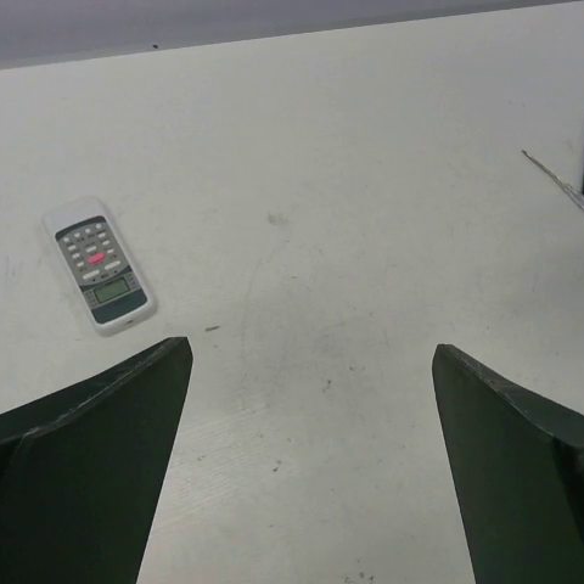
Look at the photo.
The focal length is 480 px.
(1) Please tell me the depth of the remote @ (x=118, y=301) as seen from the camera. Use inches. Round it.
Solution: 16 in or so.
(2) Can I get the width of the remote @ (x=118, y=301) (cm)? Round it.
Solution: It's about 5 cm across.
